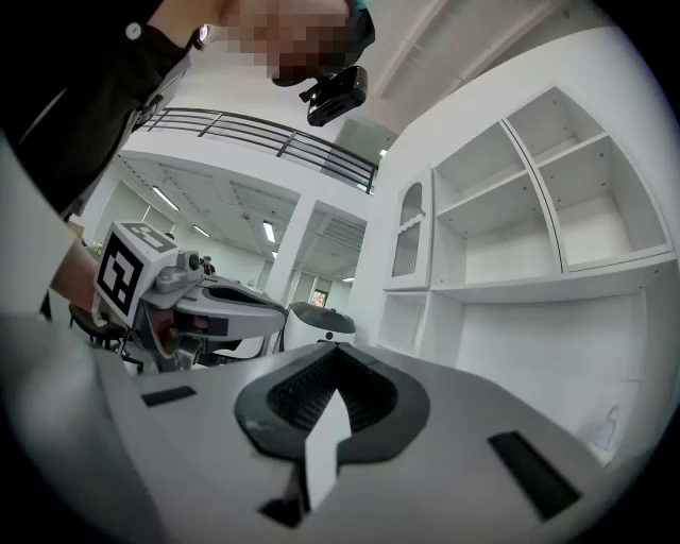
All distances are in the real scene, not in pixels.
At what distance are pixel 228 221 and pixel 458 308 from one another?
4.897 m

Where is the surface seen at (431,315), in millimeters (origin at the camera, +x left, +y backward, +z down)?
(-330, -525, 175)

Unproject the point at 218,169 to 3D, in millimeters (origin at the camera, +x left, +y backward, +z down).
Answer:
(1666, -1665, -1324)

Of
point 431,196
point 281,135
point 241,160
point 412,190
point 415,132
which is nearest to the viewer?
point 431,196

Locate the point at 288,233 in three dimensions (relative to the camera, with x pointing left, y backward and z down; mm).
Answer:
(610, -1789, -391)

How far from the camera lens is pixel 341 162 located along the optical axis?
241.8cm

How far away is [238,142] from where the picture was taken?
6.139 feet

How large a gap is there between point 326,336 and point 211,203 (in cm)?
390.2

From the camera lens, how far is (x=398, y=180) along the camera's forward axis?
1560 mm

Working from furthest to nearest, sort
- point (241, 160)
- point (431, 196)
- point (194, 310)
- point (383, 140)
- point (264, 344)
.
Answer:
point (383, 140)
point (241, 160)
point (264, 344)
point (431, 196)
point (194, 310)

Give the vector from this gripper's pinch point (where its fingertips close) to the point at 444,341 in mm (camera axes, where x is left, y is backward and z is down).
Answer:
(-415, -429, 242)

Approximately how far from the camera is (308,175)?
1.969m

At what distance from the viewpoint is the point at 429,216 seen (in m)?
0.628

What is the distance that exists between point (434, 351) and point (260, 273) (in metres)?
6.006

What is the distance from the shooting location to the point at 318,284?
6.197 meters

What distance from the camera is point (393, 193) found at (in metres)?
1.596

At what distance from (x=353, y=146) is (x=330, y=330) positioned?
3959mm

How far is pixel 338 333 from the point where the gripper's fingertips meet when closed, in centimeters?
104.2

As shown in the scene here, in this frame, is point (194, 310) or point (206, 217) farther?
point (206, 217)

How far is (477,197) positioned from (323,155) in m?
2.578

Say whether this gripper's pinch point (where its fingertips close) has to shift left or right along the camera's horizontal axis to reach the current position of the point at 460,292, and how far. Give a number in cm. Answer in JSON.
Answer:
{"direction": "right", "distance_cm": 41.5}

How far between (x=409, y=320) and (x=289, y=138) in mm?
2936

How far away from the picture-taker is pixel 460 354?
0.545 metres

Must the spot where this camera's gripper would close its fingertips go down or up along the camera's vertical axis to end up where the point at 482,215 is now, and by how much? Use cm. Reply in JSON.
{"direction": "up", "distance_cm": 25.6}

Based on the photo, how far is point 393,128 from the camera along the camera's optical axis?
2.684 m

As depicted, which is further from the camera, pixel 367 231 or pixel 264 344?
pixel 367 231

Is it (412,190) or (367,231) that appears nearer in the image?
(412,190)
